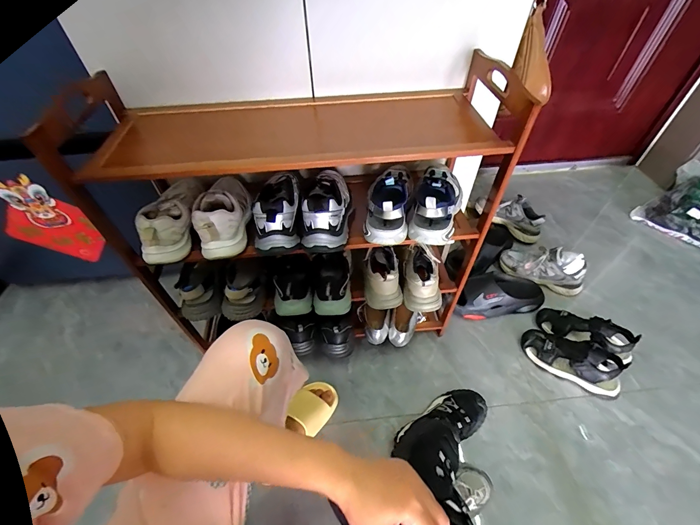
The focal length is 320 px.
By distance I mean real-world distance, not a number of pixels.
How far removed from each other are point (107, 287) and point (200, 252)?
2.184 feet

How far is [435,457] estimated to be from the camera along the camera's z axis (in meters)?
0.43

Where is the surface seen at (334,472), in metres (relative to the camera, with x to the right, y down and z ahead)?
(-0.016, 0.213, 0.320)

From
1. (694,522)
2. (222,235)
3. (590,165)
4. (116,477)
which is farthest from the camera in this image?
(590,165)

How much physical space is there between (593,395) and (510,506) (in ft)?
1.16

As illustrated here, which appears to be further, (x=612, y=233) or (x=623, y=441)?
(x=612, y=233)

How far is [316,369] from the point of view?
0.85 m

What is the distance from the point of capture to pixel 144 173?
468 mm

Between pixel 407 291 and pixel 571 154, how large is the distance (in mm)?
1231

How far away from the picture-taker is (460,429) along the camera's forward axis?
0.70 m

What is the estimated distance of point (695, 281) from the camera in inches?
42.61

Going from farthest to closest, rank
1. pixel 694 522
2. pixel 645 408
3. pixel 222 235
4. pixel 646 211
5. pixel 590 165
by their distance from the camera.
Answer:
1. pixel 590 165
2. pixel 646 211
3. pixel 645 408
4. pixel 694 522
5. pixel 222 235

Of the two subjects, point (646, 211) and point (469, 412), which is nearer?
point (469, 412)

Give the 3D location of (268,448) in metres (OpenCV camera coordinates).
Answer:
(-0.084, 0.193, 0.327)

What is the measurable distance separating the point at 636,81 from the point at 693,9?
21.4 cm

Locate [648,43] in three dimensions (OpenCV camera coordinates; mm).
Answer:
(1017, -744, 1073)

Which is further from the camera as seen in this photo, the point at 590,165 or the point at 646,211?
the point at 590,165

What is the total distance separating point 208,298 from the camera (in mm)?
697

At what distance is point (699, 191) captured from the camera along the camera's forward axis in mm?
1076

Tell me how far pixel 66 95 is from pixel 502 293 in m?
1.07

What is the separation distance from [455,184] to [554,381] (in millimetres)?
591

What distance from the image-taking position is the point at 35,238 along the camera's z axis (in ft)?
2.90

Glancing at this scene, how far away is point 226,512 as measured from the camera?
38.6 cm
